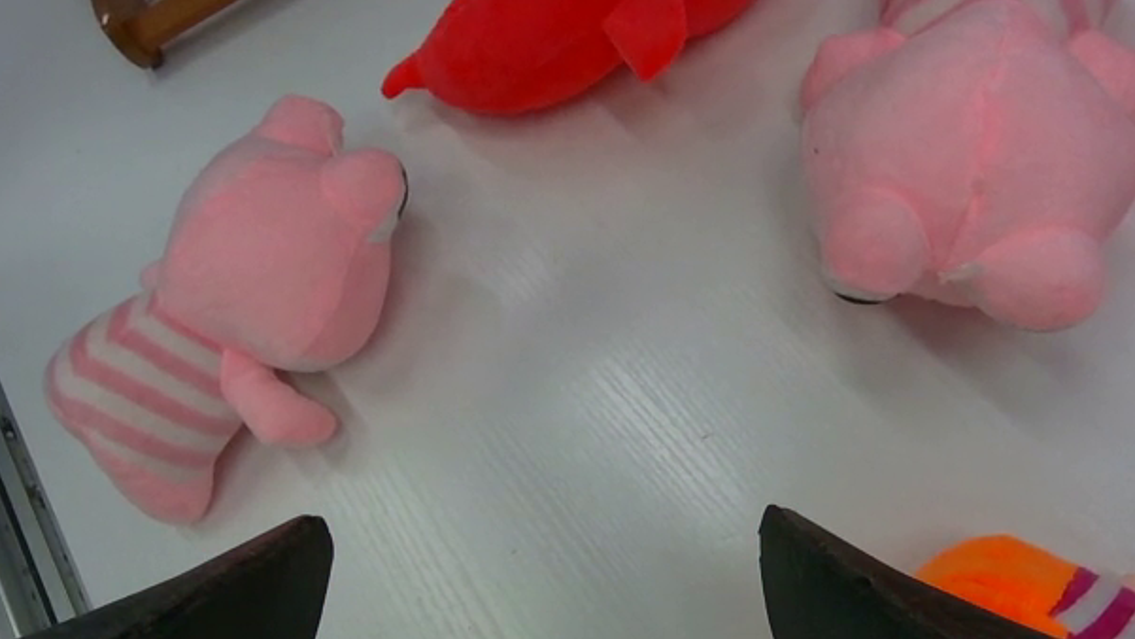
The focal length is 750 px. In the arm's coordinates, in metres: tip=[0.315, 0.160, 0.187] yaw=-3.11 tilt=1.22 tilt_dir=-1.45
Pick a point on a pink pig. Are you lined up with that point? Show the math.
Pink pig: pixel (269, 280)
Going straight down, the gripper lands at: (654, 612)
Gap right in the image ≈ -0.139 m
Gap up in the image ≈ 0.128 m
Image right, in the arm's axes = (cos(yaw), sin(yaw)) = (cos(-3.11), sin(-3.11)) = (-1.000, -0.032)
Image up, in the arm's axes = (-sin(yaw), cos(yaw)) = (0.032, -1.000)
Move = gap right · image right + gap up · image up = -0.139 · (-1.000, -0.032) + 0.128 · (0.032, -1.000) = (0.143, -0.124) m
Goal = tip + move = (0.315, 0.160) + (0.143, -0.124) = (0.458, 0.036) m
Distance to move = √(0.143² + (-0.124)²) = 0.189 m
Lined up (within 0.02 m)? 0.189 ≥ 0.02, so no
